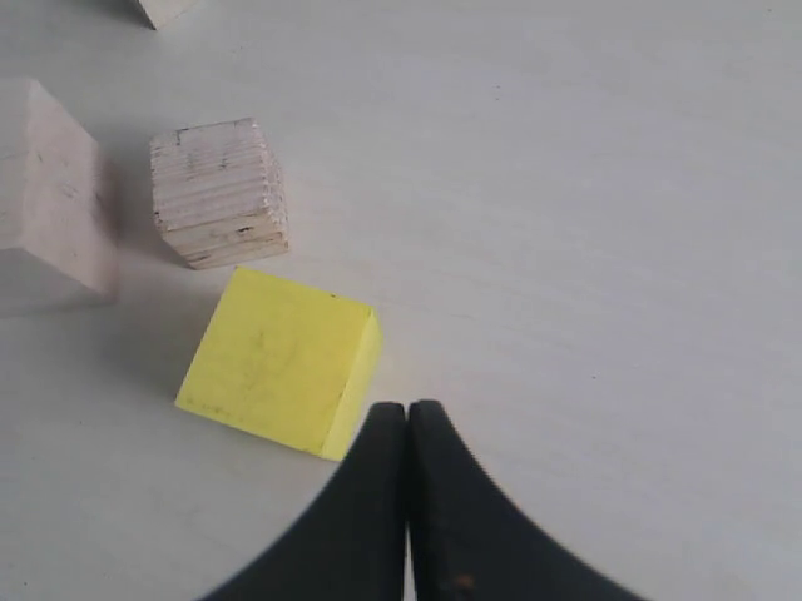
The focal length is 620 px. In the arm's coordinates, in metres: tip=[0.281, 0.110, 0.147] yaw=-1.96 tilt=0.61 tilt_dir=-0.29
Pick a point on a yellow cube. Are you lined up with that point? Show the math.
Yellow cube: at (282, 366)
Going straight down, the gripper lands at: (418, 441)
Gap right in the picture ≈ -0.051 m
Gap up in the picture ≈ 0.027 m
Picture right, in the arm's axes = (cos(yaw), sin(yaw)) = (cos(-1.96), sin(-1.96)) = (-0.379, -0.925)
Picture up, in the arm's axes = (-sin(yaw), cos(yaw)) = (0.925, -0.379)
Move = gap right · picture right + gap up · picture up = -0.051 · (-0.379, -0.925) + 0.027 · (0.925, -0.379) = (0.044, 0.037) m
New position = tip + move = (0.281, 0.110) + (0.044, 0.037) = (0.325, 0.147) m
Distance to move = √(0.044² + 0.037²) = 0.057 m
Lined up (within 0.02 m)? 0.057 ≥ 0.02, so no
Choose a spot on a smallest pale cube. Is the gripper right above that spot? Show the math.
Smallest pale cube: at (218, 187)
Going straight down, the gripper lands at: (418, 441)
Gap right in the picture ≈ -0.088 m
Gap up in the picture ≈ 0.107 m
Picture right, in the arm's axes = (cos(yaw), sin(yaw)) = (cos(-1.96), sin(-1.96)) = (-0.379, -0.925)
Picture up, in the arm's axes = (-sin(yaw), cos(yaw)) = (0.925, -0.379)
Move = gap right · picture right + gap up · picture up = -0.088 · (-0.379, -0.925) + 0.107 · (0.925, -0.379) = (0.132, 0.041) m
New position = tip + move = (0.281, 0.110) + (0.132, 0.041) = (0.413, 0.151) m
Distance to move = √(0.132² + 0.041²) = 0.138 m
Lined up (within 0.02 m)? 0.138 ≥ 0.02, so no
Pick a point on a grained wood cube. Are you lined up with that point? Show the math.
Grained wood cube: at (57, 174)
Going straight down, the gripper lands at: (418, 441)
Gap right in the picture ≈ -0.149 m
Gap up in the picture ≈ 0.104 m
Picture right, in the arm's axes = (cos(yaw), sin(yaw)) = (cos(-1.96), sin(-1.96)) = (-0.379, -0.925)
Picture up, in the arm's axes = (-sin(yaw), cos(yaw)) = (0.925, -0.379)
Move = gap right · picture right + gap up · picture up = -0.149 · (-0.379, -0.925) + 0.104 · (0.925, -0.379) = (0.153, 0.098) m
New position = tip + move = (0.281, 0.110) + (0.153, 0.098) = (0.434, 0.208) m
Distance to move = √(0.153² + 0.098²) = 0.182 m
Lined up (within 0.02 m)? 0.182 ≥ 0.02, so no
